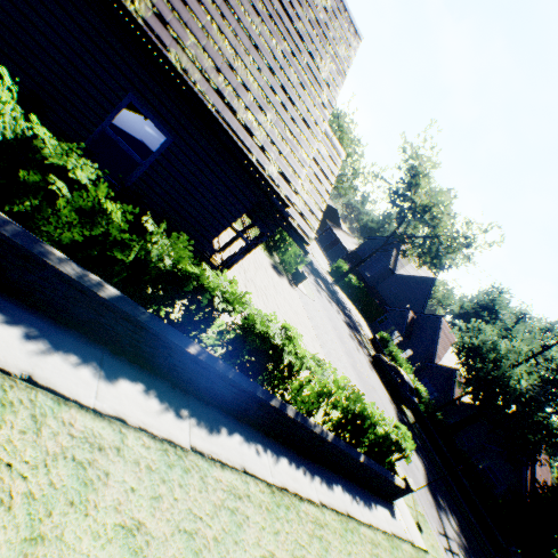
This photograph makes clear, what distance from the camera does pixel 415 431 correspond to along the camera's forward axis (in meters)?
25.0

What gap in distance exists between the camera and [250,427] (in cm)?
757

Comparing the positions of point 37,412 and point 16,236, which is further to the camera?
point 16,236

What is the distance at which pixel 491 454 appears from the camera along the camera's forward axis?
3180 cm

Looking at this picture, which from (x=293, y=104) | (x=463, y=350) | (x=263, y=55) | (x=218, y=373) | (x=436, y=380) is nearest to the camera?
(x=218, y=373)

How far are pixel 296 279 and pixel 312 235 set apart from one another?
13.1 meters

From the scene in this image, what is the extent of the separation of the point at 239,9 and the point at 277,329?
646 cm

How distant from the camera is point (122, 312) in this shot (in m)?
5.48

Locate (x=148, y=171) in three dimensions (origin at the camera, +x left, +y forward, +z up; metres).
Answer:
(2.61, 7.45, 2.11)

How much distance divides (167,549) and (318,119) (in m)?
9.31

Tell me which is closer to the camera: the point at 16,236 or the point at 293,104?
the point at 16,236

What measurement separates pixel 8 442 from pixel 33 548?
1.06 metres

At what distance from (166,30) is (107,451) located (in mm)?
6560

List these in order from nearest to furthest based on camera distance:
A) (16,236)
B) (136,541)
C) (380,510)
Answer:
(136,541) < (16,236) < (380,510)

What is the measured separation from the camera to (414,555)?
34.4 feet

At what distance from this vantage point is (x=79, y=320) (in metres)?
5.42

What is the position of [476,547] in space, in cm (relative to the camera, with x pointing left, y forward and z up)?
(-1046, 1843, -1426)

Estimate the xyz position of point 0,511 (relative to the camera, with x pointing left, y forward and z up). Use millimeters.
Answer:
(2554, 3082, -2135)

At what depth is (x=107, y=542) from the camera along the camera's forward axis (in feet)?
12.0

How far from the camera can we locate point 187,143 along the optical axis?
734 centimetres

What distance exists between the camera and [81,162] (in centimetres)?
504

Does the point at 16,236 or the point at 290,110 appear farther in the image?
the point at 290,110

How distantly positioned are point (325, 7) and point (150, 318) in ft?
31.3
